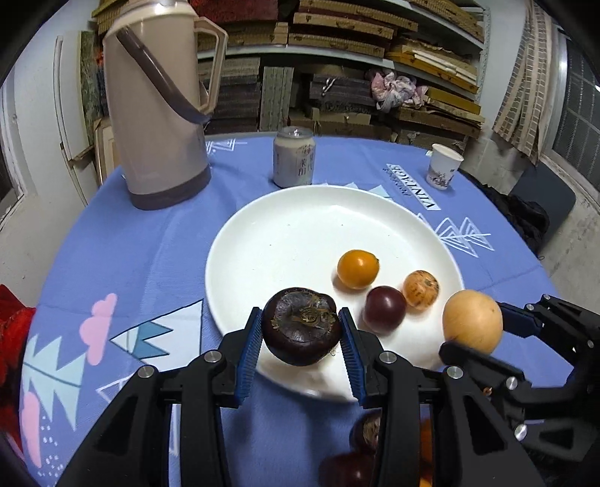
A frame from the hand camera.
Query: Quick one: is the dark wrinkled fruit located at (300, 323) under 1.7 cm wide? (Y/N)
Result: N.
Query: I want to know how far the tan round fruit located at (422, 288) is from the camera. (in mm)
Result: Approximately 187 mm.
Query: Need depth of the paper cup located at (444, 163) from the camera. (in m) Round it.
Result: About 0.37 m.
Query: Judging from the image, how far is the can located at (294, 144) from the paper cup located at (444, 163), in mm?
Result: Roughly 306 mm.
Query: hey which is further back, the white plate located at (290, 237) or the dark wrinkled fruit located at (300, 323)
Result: Farther: the white plate
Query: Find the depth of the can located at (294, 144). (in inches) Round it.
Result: About 12 in.
